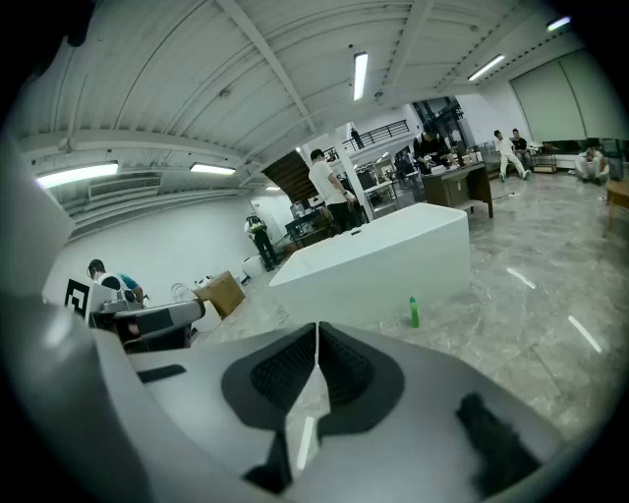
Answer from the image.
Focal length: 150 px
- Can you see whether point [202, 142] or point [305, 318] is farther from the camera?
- point [202, 142]
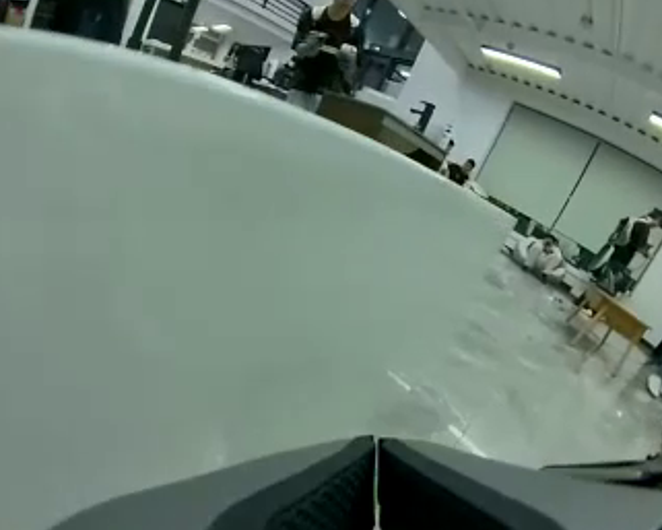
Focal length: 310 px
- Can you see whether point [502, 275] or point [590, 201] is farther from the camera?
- point [590, 201]
